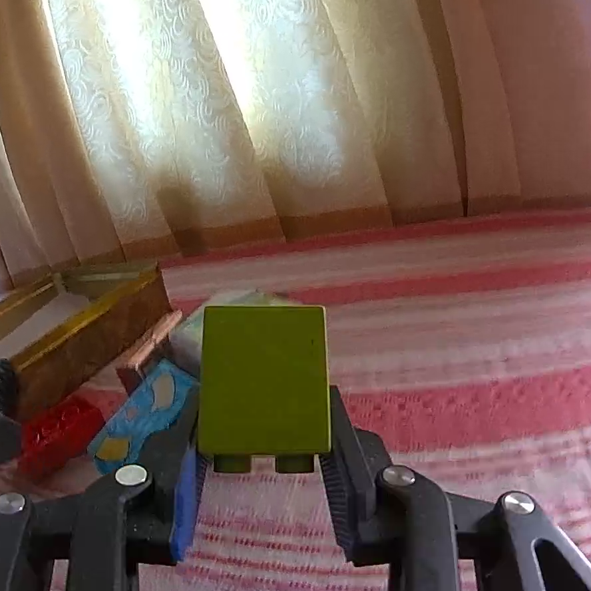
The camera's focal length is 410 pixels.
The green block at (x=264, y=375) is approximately 0.030 meters in width.
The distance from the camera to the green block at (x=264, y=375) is 0.096 meters.
